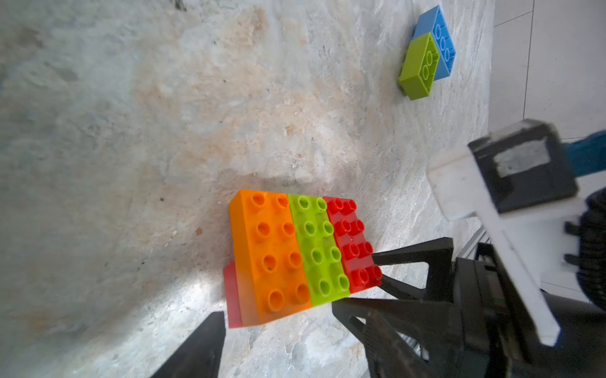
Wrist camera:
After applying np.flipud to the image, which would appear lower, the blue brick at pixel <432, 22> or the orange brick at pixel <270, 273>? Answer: the blue brick
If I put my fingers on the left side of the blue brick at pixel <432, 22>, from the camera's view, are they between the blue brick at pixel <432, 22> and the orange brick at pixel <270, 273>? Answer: yes
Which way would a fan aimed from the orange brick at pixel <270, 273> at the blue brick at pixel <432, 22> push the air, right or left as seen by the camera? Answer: right
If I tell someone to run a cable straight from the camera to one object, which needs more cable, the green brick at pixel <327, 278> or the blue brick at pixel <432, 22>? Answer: the blue brick
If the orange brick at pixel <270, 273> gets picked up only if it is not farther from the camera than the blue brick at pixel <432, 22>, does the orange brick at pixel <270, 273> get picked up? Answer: yes
